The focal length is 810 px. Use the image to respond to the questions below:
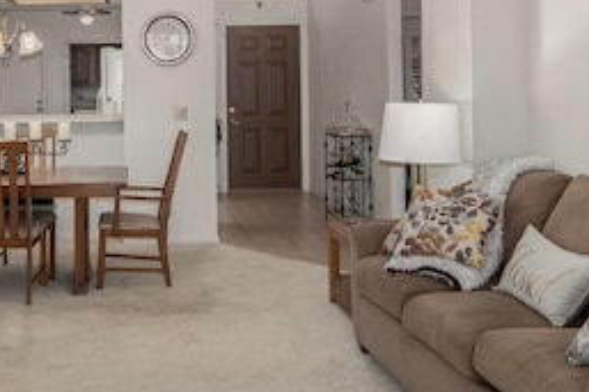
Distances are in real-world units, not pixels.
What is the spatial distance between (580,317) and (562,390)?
2.61 feet

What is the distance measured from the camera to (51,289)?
16.2 ft

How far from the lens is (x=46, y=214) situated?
5.10 metres

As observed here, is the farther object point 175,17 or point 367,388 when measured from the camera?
point 175,17

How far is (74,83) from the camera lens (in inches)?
425

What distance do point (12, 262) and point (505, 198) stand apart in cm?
343

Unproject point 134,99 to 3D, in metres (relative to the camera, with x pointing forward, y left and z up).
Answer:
(6.18, 1.24, 0.74)

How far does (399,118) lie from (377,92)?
2949 millimetres

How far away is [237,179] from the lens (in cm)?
965

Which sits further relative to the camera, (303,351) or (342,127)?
(342,127)

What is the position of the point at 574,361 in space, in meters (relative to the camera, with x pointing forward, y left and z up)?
(2.57, -0.76, -0.45)

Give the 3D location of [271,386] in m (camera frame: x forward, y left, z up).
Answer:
(3.51, 0.11, -0.77)

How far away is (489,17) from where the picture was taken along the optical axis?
4.47m

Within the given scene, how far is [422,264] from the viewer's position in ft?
12.0

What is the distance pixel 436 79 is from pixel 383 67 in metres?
2.20

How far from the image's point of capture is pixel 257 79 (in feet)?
31.3

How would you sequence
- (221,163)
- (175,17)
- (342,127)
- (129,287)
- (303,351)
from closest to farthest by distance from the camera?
(303,351), (129,287), (175,17), (342,127), (221,163)

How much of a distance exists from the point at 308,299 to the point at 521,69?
5.65ft

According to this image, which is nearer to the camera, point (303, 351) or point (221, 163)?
point (303, 351)

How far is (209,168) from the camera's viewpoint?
252 inches

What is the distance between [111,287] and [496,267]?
2.41m

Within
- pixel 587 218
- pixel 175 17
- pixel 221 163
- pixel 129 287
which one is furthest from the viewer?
pixel 221 163

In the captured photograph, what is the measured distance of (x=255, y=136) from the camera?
9.65 meters
